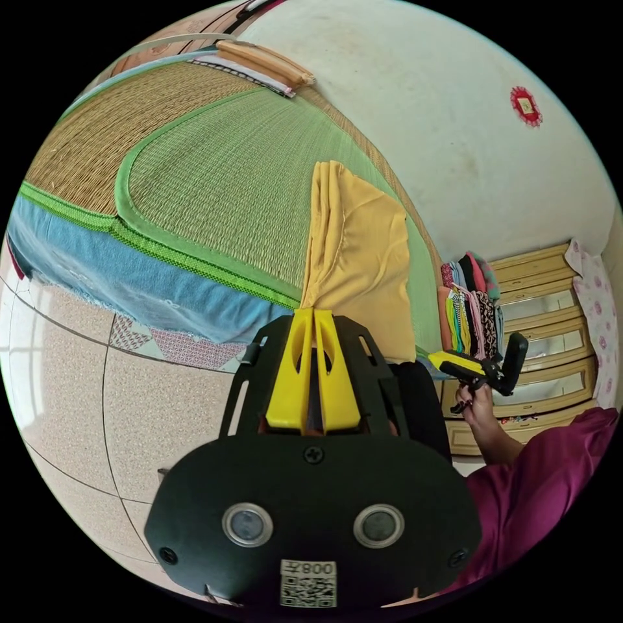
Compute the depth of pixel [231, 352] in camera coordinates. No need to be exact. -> 36 inches
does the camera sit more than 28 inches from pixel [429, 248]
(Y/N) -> Y
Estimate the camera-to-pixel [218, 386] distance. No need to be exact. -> 33 inches
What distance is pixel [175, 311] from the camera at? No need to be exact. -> 10 inches
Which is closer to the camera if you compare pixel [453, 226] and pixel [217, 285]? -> Pixel [217, 285]
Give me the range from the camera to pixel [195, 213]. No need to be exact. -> 7 inches
